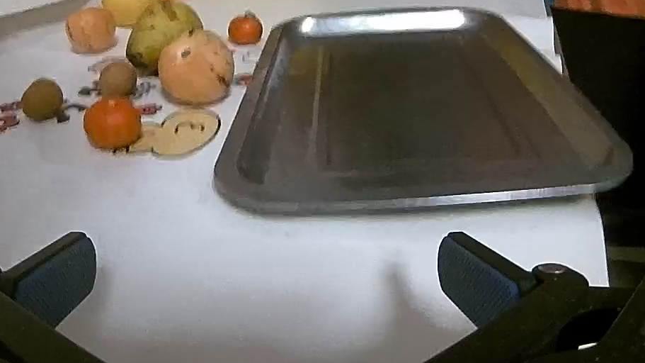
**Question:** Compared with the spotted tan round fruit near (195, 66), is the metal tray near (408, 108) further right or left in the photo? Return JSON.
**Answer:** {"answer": "right"}

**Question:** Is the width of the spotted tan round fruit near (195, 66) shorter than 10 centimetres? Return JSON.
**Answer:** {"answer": true}

